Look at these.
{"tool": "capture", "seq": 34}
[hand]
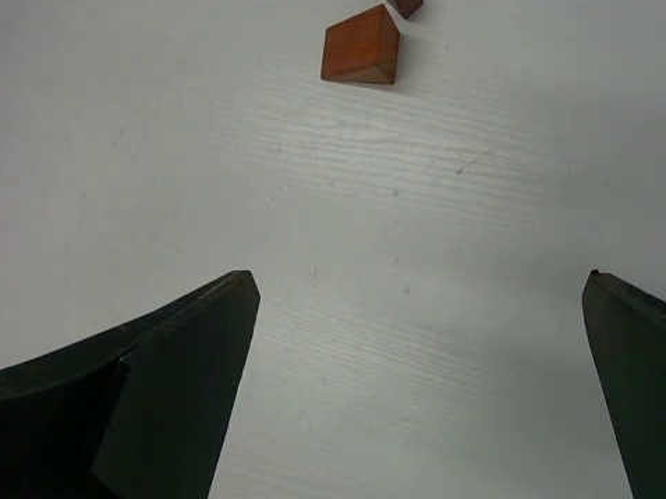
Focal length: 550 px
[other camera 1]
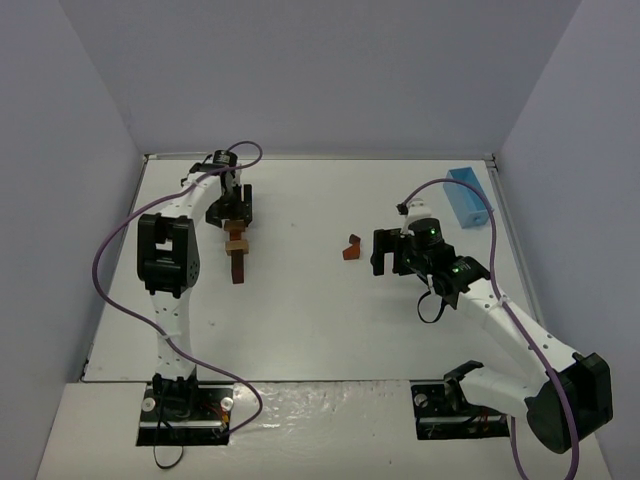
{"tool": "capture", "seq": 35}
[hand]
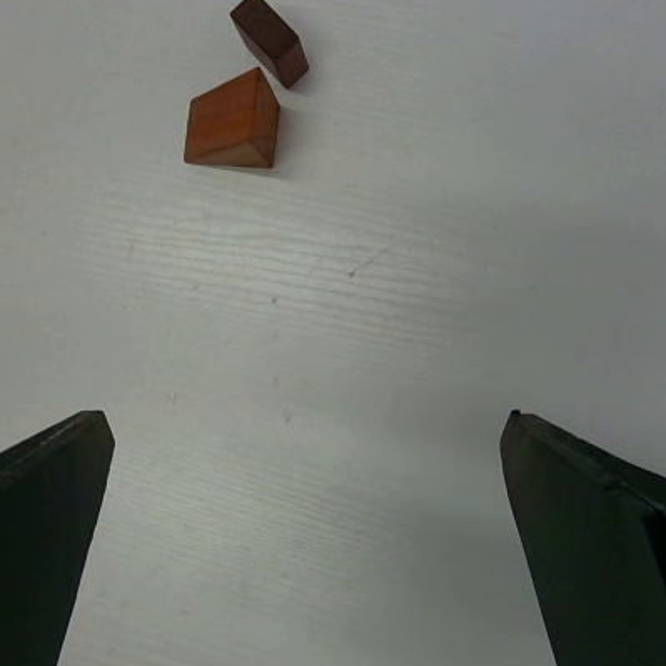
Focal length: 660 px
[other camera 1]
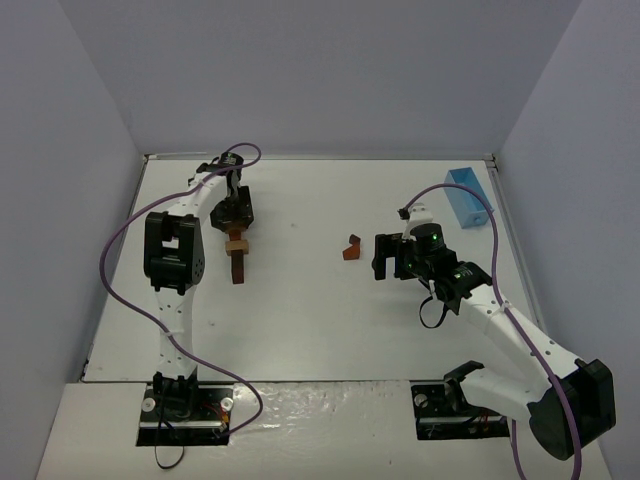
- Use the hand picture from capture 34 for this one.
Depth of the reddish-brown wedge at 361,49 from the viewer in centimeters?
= 26.7
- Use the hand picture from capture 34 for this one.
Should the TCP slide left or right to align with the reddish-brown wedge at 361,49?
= left
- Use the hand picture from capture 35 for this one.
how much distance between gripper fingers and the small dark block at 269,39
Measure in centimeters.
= 18.0
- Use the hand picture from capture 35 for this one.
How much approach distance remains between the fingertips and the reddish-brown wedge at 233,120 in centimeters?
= 15.6
